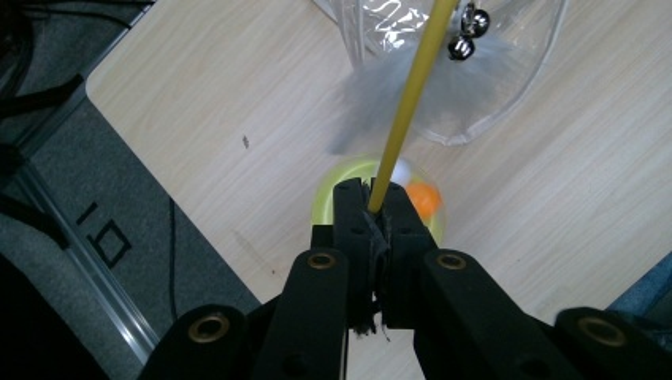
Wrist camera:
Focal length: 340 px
point x=265, y=217 distance from viewpoint: 38.9 cm
camera-to-point x=111, y=276 distance: 110.3 cm
depth of point x=335, y=149: 38.1 cm
closer to viewer point x=118, y=254 vs point x=309, y=277: point x=309, y=277
